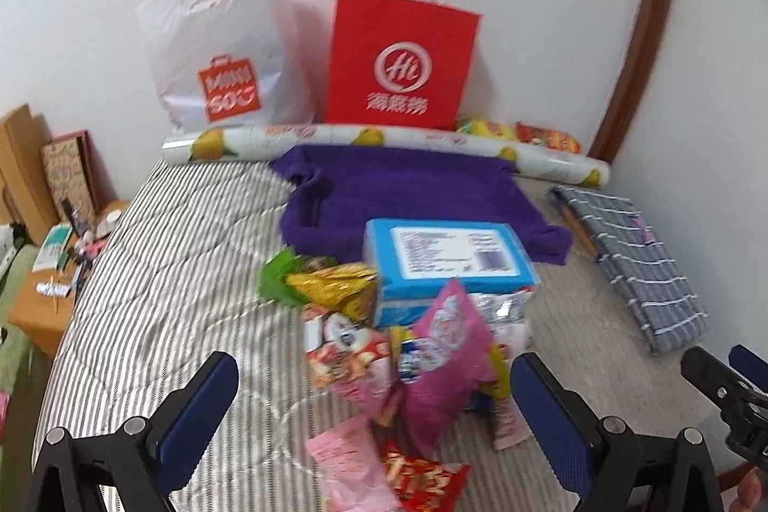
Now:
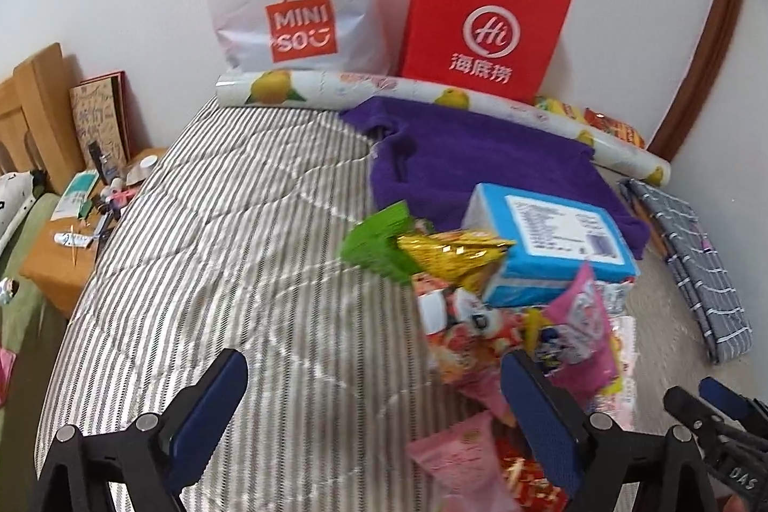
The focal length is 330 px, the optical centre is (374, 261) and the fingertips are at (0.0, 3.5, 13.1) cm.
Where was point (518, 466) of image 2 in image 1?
[399, 461]
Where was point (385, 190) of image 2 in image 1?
[291, 235]
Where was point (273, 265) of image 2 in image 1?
[206, 304]
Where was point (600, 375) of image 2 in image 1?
[462, 380]
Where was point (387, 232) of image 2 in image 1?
[281, 272]
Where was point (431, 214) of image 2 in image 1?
[334, 251]
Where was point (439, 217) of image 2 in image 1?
[342, 252]
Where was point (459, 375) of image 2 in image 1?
[332, 384]
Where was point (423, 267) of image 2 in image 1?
[309, 298]
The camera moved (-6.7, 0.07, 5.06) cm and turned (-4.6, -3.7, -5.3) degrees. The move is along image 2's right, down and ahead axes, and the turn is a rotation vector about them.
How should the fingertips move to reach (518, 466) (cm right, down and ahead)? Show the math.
Same point in image 1: (399, 461)
Lens distortion: too large to triangulate
Depth ≈ 15.4 cm
Right of the camera ≈ 8.5 cm
Down from the camera ≈ 12.1 cm
Offset = (right, down, depth) - fingertips = (8.5, 12.1, 15.4) - (0.0, 3.5, 13.1) = (8.5, 8.6, 2.3) cm
Between the fingers? no
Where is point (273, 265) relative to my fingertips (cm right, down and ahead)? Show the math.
Same point in image 1: (206, 304)
Lens distortion: too large to triangulate
Depth ≈ 24.6 cm
Right of the camera ≈ -7.8 cm
Down from the camera ≈ 0.3 cm
Offset = (right, down, depth) - fingertips = (-7.8, 0.3, 24.6) - (0.0, 3.5, 13.1) = (-7.8, -3.2, 11.5) cm
Between the fingers? no
